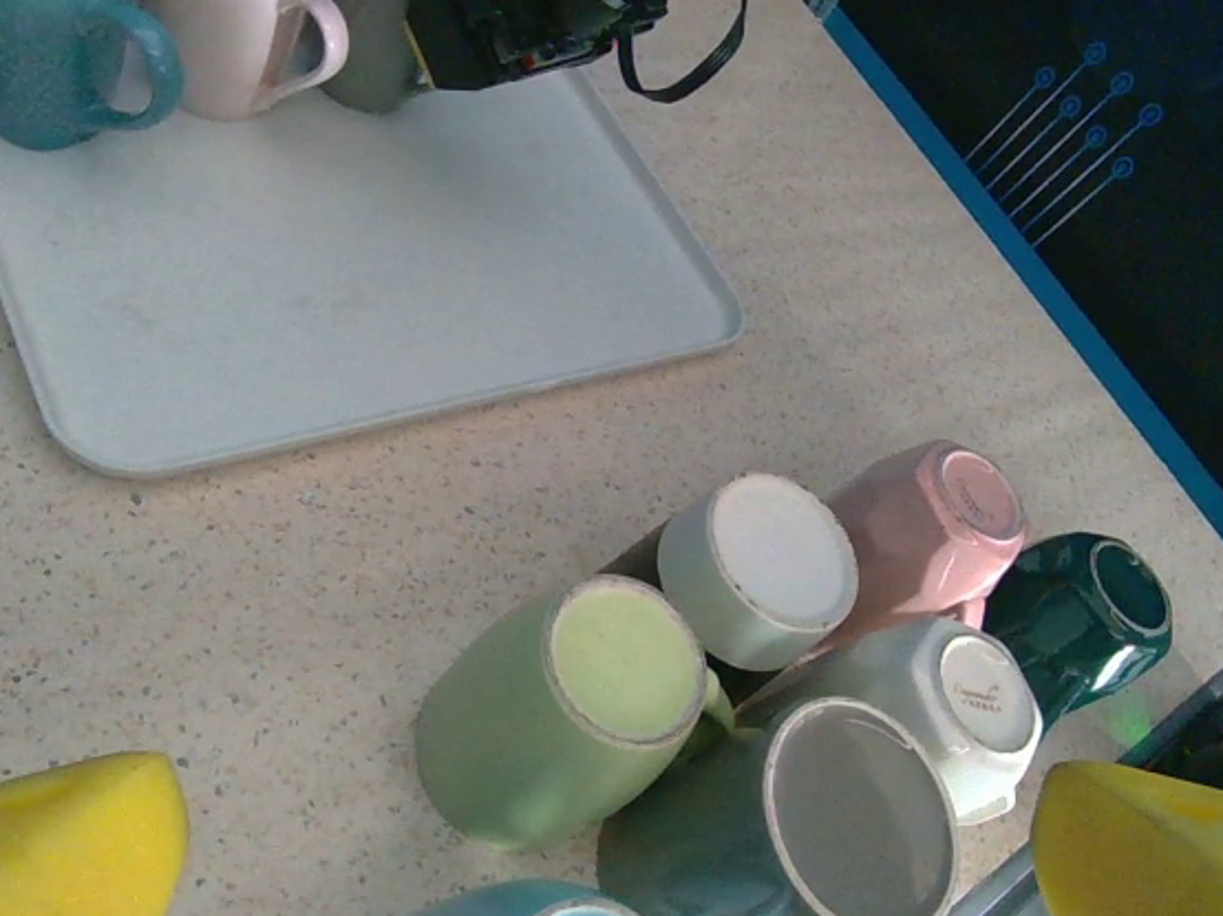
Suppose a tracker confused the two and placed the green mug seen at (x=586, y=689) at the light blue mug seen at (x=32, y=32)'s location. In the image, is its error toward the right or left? left
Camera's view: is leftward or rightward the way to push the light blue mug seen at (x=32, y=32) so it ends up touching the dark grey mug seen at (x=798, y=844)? rightward
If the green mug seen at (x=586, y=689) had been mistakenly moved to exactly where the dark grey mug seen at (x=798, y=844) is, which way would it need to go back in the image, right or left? left
